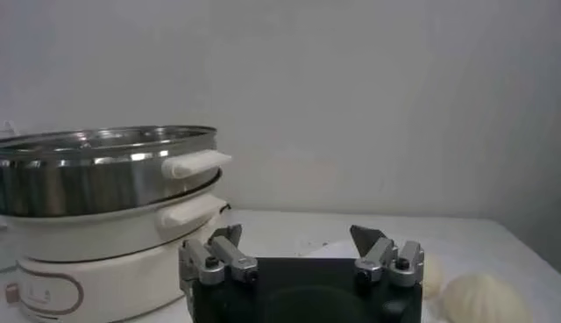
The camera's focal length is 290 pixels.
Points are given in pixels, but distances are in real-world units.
Input: Find the distance between the spot at pixel (543,104) and the spot at pixel (298,125).
Output: roughly 46.4 centimeters
Input: how far is the spot at pixel (397,139) from the spot at pixel (289,254) in real life
Output: roughly 32.1 centimeters
Input: What depth does the camera see the spot at pixel (543,104) at?
Output: roughly 53.7 centimeters
